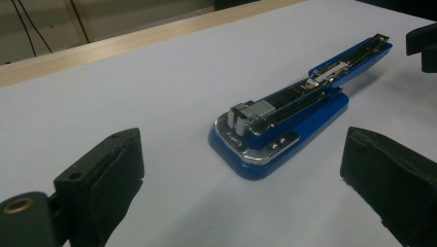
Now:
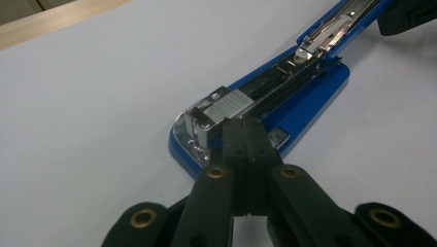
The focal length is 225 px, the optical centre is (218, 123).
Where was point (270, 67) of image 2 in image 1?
[288, 88]
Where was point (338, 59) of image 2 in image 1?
[339, 89]
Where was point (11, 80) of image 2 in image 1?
[90, 84]
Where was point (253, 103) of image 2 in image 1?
[275, 109]
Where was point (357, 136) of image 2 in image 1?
hidden
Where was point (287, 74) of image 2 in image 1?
[300, 93]
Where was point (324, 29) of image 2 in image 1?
[328, 68]
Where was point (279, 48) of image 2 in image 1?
[294, 80]
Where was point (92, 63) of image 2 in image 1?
[149, 77]
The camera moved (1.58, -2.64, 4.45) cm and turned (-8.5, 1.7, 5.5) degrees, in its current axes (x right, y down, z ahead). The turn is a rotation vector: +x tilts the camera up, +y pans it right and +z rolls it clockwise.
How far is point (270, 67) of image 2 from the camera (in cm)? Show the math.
In image 1: (288, 88)
Lens distortion: small
Without the rotation = (288, 88) rotated by (8.5, -1.7, -5.5) degrees = (278, 47)
Disparity in y = 47 - 67 = -20 px
Pixels from centre = 47 - 123 = -76 px
Depth = (focal length * move down - pixels from centre * move ahead) / disparity = (225 * (-2.64) - (-76) * 4.45) / (-20) = (-594 - (-338.2)) / (-20) = -255.8 / (-20) = 12.8 cm
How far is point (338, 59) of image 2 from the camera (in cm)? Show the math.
In image 1: (339, 89)
Lens distortion: small
Without the rotation = (339, 89) rotated by (8.5, -1.7, -5.5) degrees = (329, 43)
Disparity in y = 43 - 59 = -16 px
Pixels from centre = 43 - 123 = -80 px
Depth = (focal length * move down - pixels from centre * move ahead) / disparity = (225 * (-2.64) - (-80) * 4.45) / (-16) = (-594 - (-356)) / (-16) = -238 / (-16) = 14.9 cm
